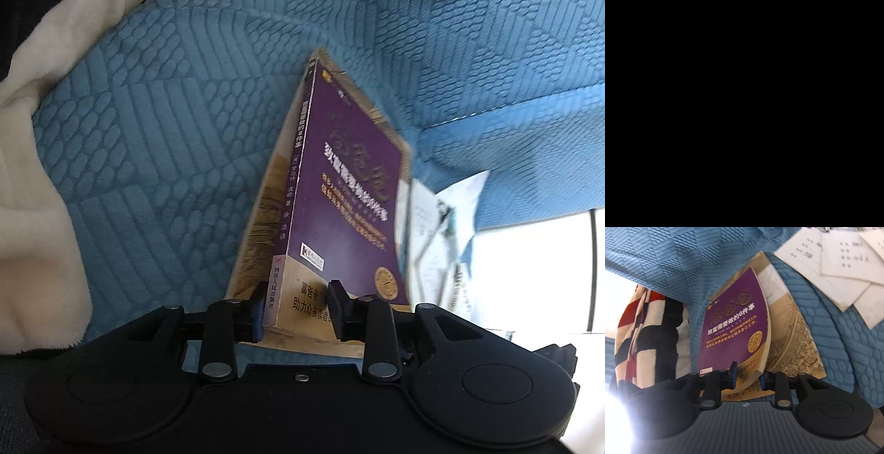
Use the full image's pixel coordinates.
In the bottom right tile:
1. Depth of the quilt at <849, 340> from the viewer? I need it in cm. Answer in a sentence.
Seen from the camera, the quilt at <849, 340> lies at a depth of 11.5 cm.
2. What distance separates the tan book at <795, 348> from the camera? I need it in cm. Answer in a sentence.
The scene depth at the tan book at <795, 348> is 15.2 cm.
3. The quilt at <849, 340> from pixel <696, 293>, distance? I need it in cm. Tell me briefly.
Straight-line distance, the quilt at <849, 340> to pixel <696, 293>: 39.4 cm.
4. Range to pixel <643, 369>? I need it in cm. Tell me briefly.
The scene depth at pixel <643, 369> is 25.8 cm.
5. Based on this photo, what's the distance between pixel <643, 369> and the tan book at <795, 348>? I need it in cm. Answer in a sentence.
The Euclidean distance from pixel <643, 369> to the tan book at <795, 348> measures 36.0 cm.
